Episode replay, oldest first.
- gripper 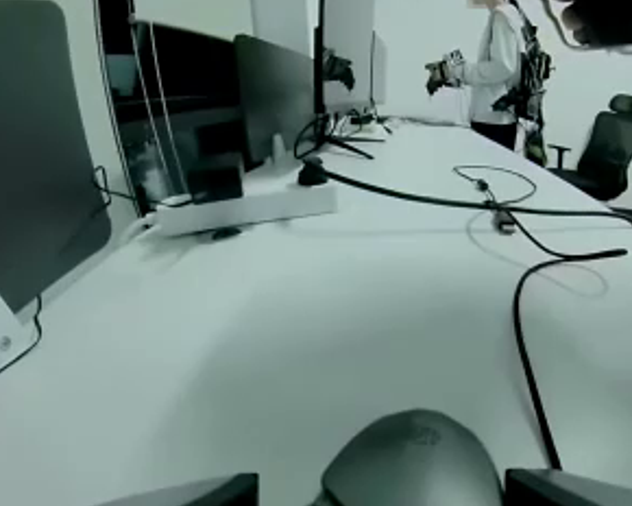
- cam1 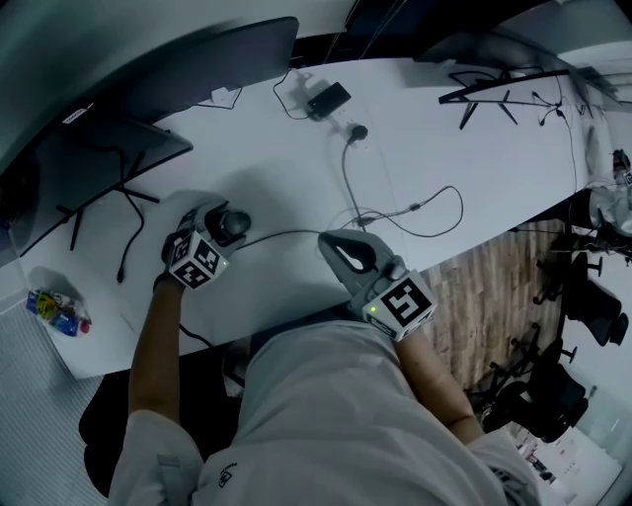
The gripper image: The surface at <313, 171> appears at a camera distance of 14.5 inches.
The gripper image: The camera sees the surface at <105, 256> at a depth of 13.5 inches.
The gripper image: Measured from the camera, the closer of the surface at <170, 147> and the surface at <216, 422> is the surface at <216, 422>.
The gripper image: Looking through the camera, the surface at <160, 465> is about 4.8 inches away.
